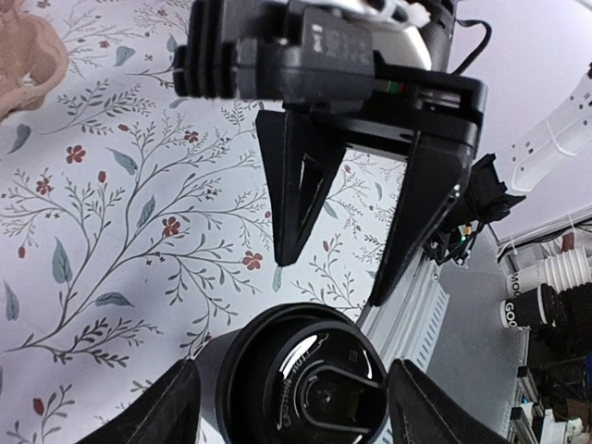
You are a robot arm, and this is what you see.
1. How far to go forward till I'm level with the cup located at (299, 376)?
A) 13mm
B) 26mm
A
